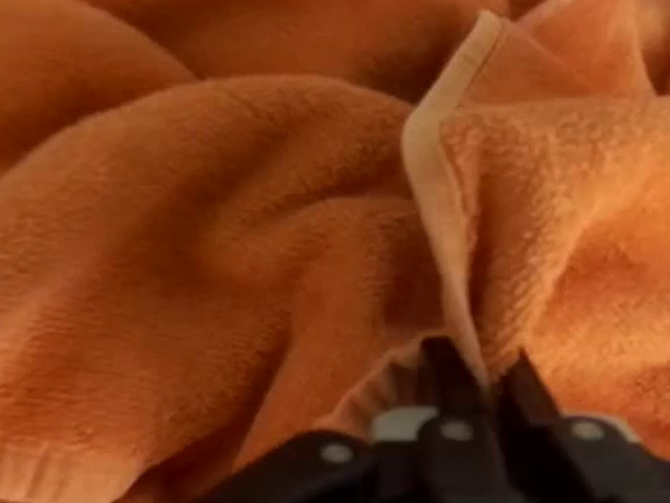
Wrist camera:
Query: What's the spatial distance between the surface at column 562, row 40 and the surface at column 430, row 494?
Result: My estimate is 204 mm.
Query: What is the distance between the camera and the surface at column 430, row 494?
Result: Depth: 105 mm.
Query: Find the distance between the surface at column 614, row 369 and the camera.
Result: I'd say 167 mm.
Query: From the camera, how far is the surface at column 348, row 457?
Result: That's 118 mm.
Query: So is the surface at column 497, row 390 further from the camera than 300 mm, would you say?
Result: No.
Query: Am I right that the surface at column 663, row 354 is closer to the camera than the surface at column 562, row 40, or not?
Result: Yes.
